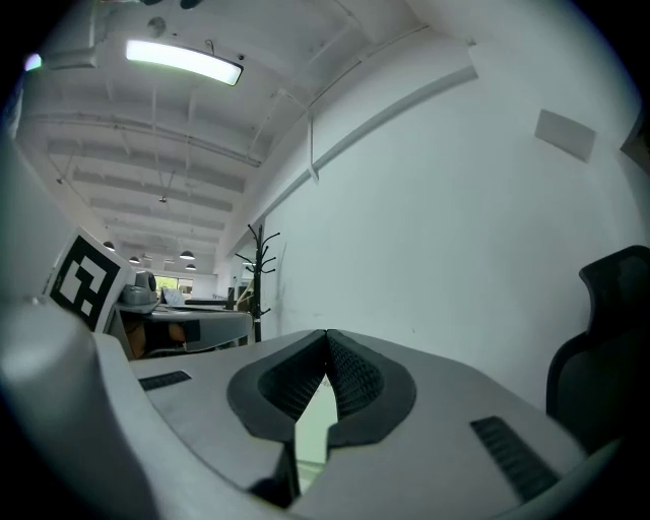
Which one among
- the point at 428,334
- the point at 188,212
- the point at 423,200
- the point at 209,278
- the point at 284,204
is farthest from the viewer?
the point at 209,278

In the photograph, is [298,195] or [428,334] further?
[298,195]

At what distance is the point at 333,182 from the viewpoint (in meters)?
1.02

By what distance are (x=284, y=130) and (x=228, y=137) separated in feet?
3.13

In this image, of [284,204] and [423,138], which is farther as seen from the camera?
[284,204]

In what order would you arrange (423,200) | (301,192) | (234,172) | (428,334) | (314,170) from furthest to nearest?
(234,172) > (301,192) > (314,170) > (423,200) > (428,334)

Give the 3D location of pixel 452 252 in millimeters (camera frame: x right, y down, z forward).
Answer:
(462, -12, 470)

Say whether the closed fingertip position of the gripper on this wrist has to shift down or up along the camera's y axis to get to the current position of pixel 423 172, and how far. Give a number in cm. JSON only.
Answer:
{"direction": "up", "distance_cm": 42.8}

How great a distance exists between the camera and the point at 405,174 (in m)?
0.64

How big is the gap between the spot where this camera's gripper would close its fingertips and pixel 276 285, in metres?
1.41

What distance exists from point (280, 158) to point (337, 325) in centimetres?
205.7

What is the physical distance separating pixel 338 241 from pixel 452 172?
0.66m

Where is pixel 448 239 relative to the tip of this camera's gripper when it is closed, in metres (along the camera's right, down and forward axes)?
(0.465, -0.115, 0.379)

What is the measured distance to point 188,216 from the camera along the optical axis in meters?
4.46

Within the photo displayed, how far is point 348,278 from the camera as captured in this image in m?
0.81

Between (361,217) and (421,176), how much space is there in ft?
1.19

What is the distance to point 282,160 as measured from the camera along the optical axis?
1735mm

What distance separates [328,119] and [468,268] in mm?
1504

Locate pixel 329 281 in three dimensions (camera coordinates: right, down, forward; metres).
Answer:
(0.024, 0.156, 0.908)

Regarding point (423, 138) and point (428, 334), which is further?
point (423, 138)

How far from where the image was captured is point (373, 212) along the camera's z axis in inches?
29.62

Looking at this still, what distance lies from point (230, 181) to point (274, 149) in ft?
6.47

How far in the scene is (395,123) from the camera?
0.69 metres

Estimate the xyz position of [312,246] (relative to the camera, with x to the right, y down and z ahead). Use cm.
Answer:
(-9.4, -6.7, 108.6)

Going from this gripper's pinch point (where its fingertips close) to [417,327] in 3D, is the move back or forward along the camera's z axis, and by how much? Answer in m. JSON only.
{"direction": "forward", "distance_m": 0.411}

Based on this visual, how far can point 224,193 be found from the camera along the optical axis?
12.329 feet

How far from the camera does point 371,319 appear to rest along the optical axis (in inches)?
26.49
